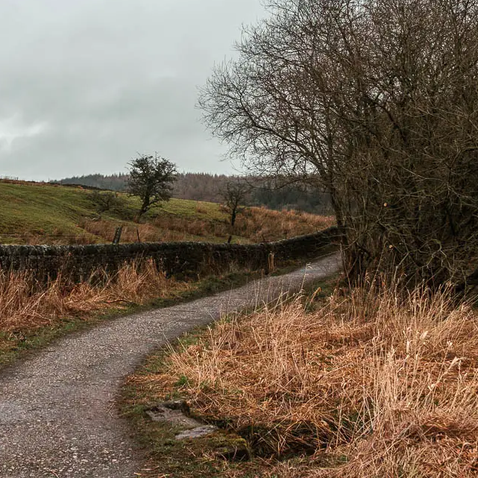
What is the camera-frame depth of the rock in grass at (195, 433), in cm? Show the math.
Edges: (175, 439), (215, 426)
Real size across the view: about 36.1 cm
Size in the image = sqrt((215 - 175)^2 + (439 - 426)^2) = 42 px
Focal length: about 580 px
Depth = focal length * real size / size in the image = 580 * 36.1 / 42 = 498.5 cm
